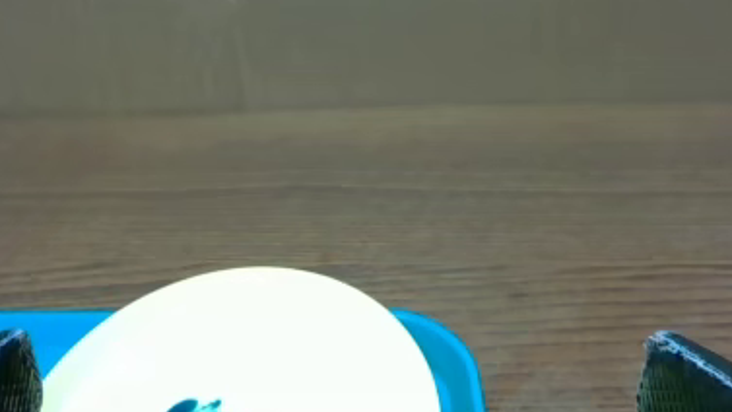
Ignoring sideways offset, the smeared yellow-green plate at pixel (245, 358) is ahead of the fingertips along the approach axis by 17.2 centimeters.
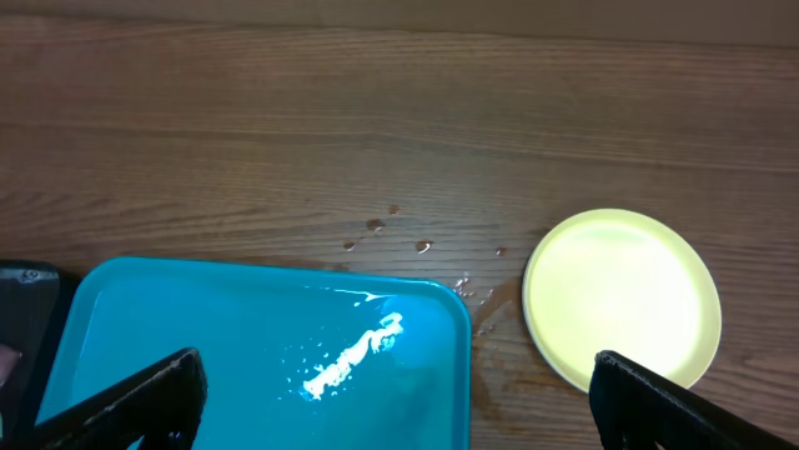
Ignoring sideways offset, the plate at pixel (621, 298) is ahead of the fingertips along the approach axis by 27.3 centimeters.
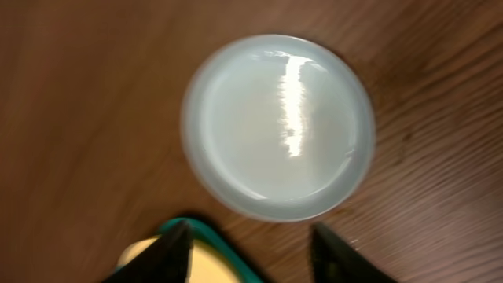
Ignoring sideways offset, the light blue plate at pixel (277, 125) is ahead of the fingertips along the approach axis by 17.4 centimeters.
